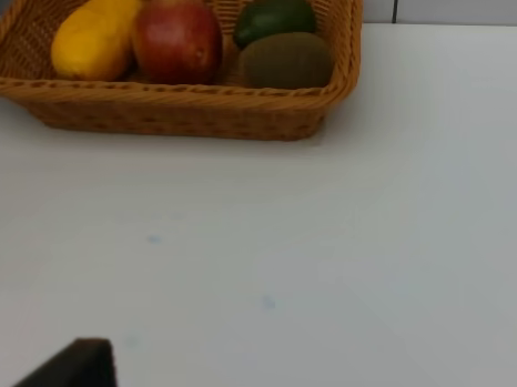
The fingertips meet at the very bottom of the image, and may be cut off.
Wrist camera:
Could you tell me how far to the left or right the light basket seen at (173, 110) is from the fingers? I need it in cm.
left: 12.0 cm
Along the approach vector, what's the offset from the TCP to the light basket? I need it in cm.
40.2 cm
